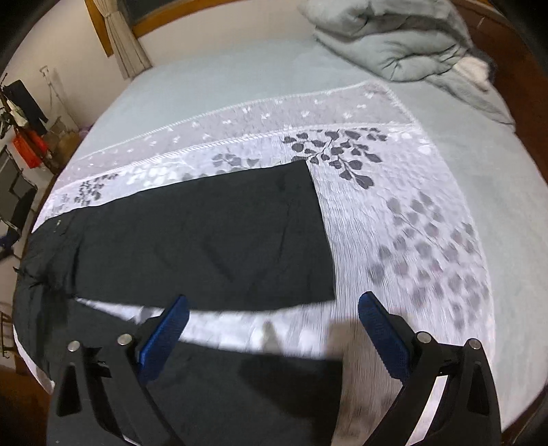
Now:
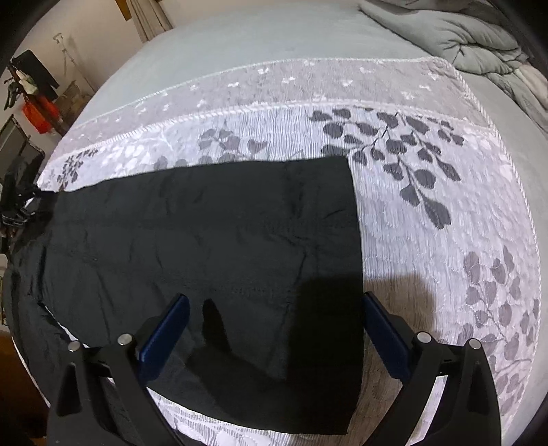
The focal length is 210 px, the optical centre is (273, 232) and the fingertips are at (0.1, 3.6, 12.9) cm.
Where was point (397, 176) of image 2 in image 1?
[337, 166]
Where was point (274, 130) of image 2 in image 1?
[262, 151]
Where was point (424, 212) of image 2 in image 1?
[355, 182]
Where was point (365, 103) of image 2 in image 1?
[317, 127]
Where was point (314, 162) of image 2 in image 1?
[288, 164]
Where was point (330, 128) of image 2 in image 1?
[296, 146]
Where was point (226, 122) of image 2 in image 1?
[229, 148]
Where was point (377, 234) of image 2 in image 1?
[328, 197]
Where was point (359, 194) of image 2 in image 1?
[315, 179]
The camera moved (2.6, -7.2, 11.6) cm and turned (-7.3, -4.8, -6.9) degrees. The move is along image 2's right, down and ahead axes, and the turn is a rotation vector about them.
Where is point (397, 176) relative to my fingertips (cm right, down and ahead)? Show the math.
In image 1: (337, 166)
Lens distortion: large, but it has little effect on this depth
With the camera's turn undone = (337, 166) rotated by (7.3, 4.8, 6.9) degrees = (370, 143)
Parallax in y = 143 - 176 = -33 px
Pixels from centre = 143 - 232 = -89 px
Depth = (focal length * move down - pixels from centre * move ahead) / parallax = (210 * (-7.2) - (-89) * 11.6) / (-33) = (-1512 - (-1032.4)) / (-33) = -479.6 / (-33) = 14.5 cm
Right of the camera ~ 10.1 cm
Down from the camera ~ -4.6 cm
Offset = (right, down, depth) - fingertips = (10.1, -4.6, 14.5) - (0.1, 3.6, 12.9) = (10.0, -8.2, 1.6) cm
Would the fingertips close on that exact spot? no
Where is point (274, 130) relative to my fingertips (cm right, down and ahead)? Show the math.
In image 1: (262, 151)
Lens distortion: too large to triangulate
Depth ~ 20.0 cm
Right of the camera ~ 0.1 cm
Down from the camera ~ -10.6 cm
Offset = (right, down, depth) - fingertips = (0.1, -10.6, 20.0) - (0.1, 3.6, 12.9) = (0.0, -14.2, 7.1) cm
Would the fingertips close on that exact spot? no
